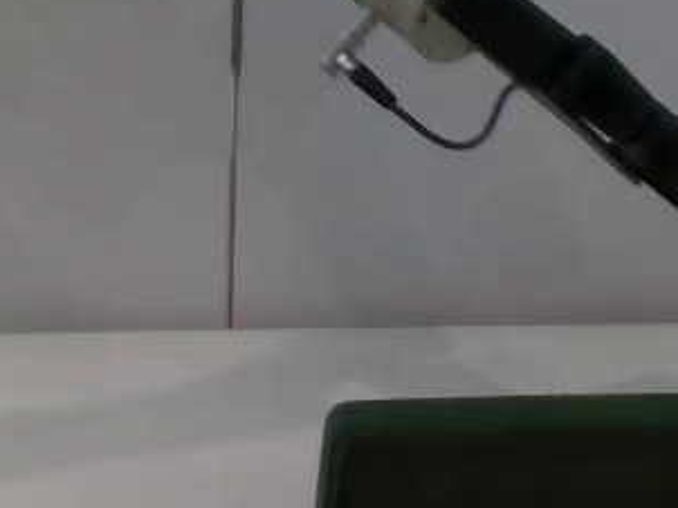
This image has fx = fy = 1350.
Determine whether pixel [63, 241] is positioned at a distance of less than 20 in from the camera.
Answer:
No
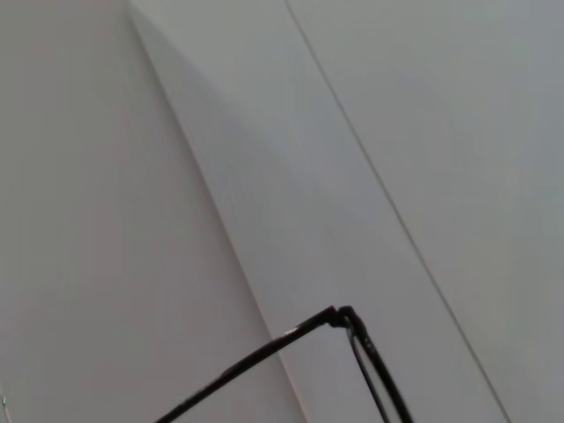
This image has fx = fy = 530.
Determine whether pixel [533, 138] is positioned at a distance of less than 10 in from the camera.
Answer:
No
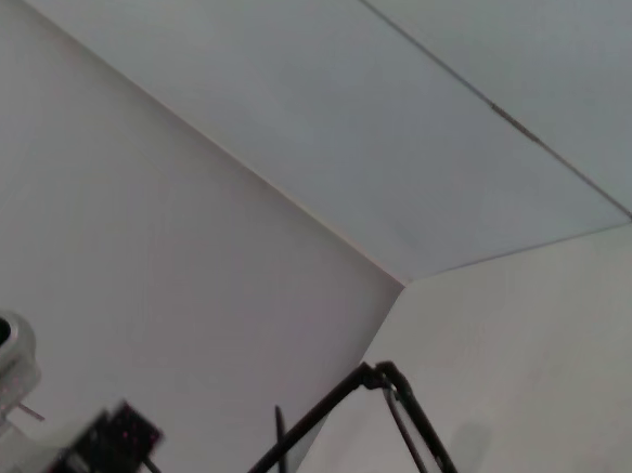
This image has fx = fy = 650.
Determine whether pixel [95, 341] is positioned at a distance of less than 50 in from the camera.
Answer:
Yes
